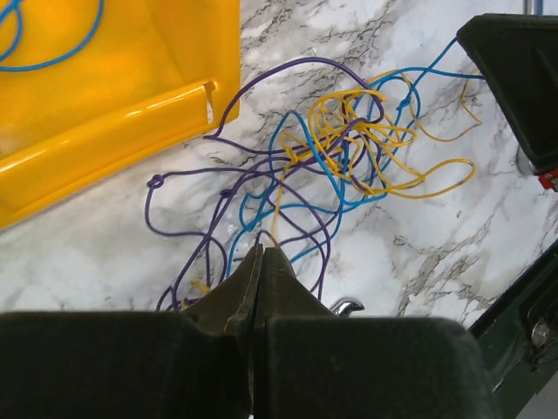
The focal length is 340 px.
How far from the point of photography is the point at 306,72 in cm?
21.5

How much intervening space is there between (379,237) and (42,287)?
212 mm

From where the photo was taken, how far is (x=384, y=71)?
241 mm

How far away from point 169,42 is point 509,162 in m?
0.308

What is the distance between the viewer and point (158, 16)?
16.4 cm

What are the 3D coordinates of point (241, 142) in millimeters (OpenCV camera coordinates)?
(-23, -42, 202)

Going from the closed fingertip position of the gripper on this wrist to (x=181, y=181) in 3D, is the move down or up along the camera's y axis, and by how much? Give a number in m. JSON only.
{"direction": "up", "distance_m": 0.037}

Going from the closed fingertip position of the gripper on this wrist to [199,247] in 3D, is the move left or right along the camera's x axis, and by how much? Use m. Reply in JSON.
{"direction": "left", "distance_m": 0.041}

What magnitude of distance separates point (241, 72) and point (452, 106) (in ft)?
0.589

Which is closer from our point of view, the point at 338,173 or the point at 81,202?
the point at 81,202

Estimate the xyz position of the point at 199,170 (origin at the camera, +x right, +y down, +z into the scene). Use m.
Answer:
(-0.046, -0.024, 0.193)

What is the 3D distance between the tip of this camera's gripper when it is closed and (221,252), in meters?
0.062

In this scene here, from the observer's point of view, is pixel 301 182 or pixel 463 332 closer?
pixel 463 332

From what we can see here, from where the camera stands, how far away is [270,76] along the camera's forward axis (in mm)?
205

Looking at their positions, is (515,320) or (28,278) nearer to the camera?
(28,278)

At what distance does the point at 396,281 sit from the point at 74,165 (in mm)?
230

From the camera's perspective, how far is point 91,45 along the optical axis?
161mm

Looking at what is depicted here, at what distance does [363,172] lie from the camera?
0.242 metres

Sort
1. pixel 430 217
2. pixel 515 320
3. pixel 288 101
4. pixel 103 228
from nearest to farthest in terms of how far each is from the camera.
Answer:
pixel 103 228 → pixel 288 101 → pixel 430 217 → pixel 515 320

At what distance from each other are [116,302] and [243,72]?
146mm

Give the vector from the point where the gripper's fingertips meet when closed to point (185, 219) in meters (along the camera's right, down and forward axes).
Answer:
(-0.048, -0.015, 0.043)

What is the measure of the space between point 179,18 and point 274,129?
82 millimetres

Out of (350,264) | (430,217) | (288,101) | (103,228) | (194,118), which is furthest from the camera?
(430,217)

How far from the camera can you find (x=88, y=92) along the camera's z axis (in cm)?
16.3

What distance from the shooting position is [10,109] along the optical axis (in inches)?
5.91

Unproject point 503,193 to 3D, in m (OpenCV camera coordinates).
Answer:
(0.207, -0.019, 0.315)

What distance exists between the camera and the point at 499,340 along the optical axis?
335 millimetres
